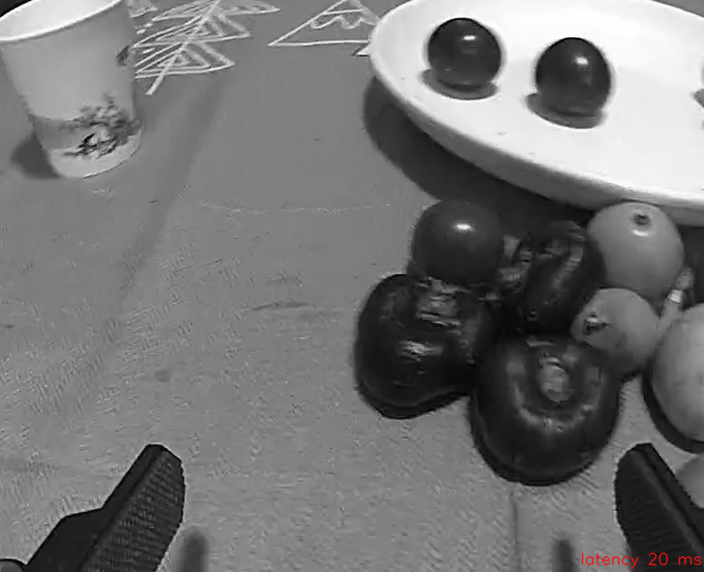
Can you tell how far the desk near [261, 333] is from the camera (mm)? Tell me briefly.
About 201mm.
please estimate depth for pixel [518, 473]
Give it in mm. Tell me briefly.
159mm or so.
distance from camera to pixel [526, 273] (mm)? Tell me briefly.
The camera is 175mm from pixel [526, 273].
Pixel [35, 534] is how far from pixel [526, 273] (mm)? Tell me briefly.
About 165mm, straight-line.
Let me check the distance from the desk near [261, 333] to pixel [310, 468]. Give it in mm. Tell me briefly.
Best guess: 54mm.
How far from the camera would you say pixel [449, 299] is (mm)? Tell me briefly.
I'd say 184mm.
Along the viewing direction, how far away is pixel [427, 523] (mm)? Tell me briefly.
I'd estimate 151mm.
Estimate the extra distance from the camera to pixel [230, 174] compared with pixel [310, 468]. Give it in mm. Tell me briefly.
105mm.
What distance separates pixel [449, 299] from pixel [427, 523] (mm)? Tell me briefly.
Straight line: 68mm.
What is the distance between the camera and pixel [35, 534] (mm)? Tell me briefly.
Maybe 149mm.
